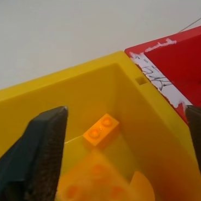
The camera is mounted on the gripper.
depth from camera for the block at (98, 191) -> around 140 mm
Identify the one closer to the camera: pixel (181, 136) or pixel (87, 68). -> pixel (181, 136)
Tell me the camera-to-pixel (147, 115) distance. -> around 142 mm
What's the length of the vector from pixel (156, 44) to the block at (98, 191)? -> around 115 mm
